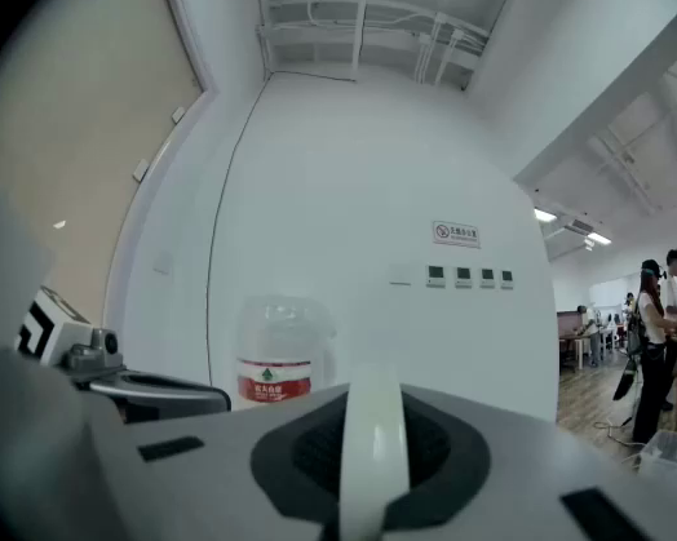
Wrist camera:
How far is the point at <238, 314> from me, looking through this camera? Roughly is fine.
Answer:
73 cm.
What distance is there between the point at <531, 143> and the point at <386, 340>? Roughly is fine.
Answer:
143 cm.
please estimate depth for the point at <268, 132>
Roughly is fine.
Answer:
102 cm.
